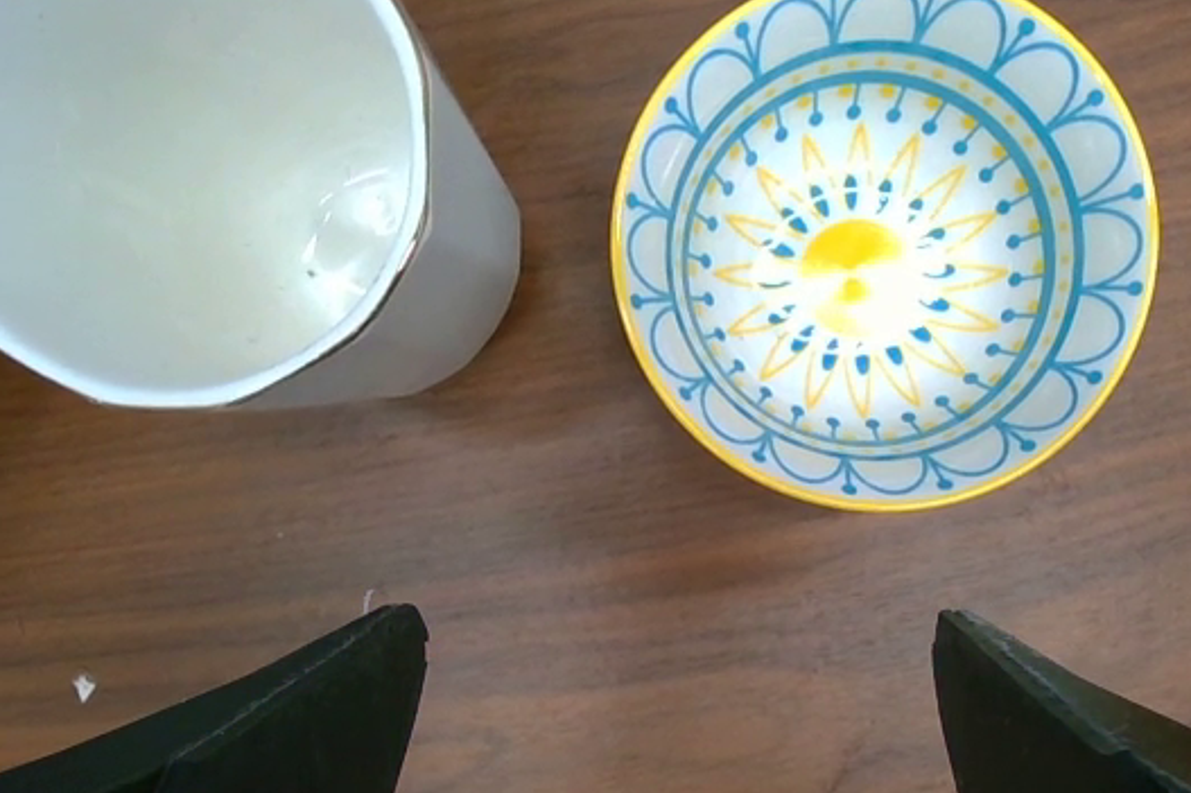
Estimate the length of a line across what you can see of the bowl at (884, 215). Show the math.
Physical span ≈ 12.1 cm
Opposite edges: (613, 237), (1158, 237)
Apparent span = 1158 - 613 = 545 px
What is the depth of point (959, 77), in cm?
20.9
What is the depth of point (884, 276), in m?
0.239
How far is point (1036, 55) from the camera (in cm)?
19.5
